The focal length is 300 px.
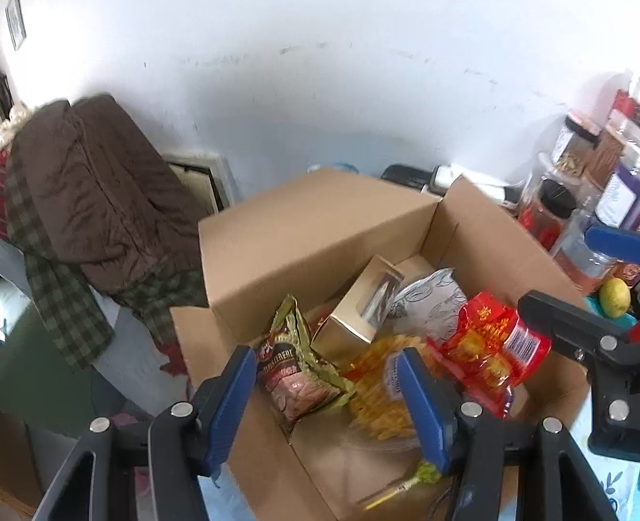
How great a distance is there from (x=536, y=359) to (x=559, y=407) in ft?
0.230

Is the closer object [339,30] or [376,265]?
[376,265]

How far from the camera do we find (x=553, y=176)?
12.04 inches

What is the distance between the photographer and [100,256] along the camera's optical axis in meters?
0.479

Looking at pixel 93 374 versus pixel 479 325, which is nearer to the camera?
pixel 479 325

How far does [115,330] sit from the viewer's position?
0.534 m

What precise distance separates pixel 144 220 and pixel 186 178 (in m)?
0.232

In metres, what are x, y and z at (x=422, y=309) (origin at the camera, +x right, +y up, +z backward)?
(0.093, -0.044, -0.254)

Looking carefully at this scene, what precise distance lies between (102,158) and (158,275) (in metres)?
0.303

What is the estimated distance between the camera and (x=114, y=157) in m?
0.504

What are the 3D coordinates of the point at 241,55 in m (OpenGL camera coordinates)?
(-0.152, 0.398, -0.456)

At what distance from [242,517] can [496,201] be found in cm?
50.0

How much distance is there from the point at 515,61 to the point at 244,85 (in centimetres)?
49.3

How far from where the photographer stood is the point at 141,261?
0.575 meters

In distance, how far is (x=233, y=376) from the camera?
9.3cm

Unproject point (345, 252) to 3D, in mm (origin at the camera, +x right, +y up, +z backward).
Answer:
(22, 7, -255)

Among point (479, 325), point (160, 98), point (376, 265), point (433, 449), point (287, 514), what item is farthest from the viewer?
point (160, 98)

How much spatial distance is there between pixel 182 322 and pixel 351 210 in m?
0.187

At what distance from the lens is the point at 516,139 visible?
36.0cm

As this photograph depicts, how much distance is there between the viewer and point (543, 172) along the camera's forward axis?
0.323 metres

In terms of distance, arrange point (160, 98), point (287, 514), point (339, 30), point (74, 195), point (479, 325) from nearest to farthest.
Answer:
point (287, 514) → point (479, 325) → point (339, 30) → point (74, 195) → point (160, 98)

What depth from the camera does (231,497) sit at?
0.184 metres

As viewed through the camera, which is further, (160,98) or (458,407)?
(160,98)
